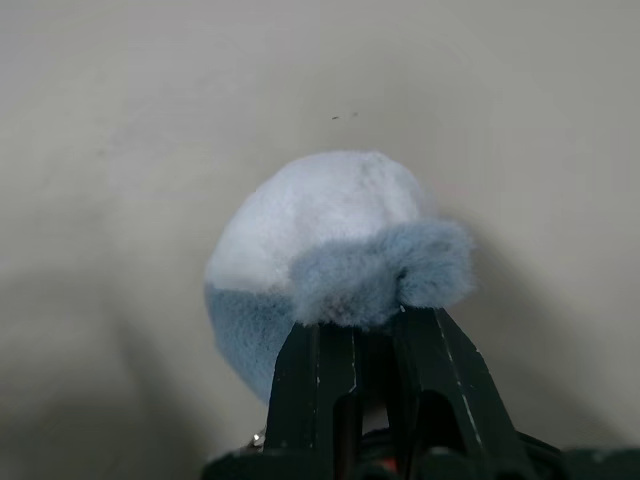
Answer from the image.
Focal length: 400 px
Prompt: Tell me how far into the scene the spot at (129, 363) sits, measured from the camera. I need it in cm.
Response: 14.5cm

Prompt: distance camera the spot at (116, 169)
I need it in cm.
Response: 20.1cm

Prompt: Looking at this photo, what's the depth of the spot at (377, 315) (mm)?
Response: 72mm

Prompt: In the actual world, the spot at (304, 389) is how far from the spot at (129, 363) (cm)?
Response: 10.8cm

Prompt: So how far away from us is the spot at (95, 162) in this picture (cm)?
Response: 20.6cm

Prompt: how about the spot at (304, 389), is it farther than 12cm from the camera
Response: No

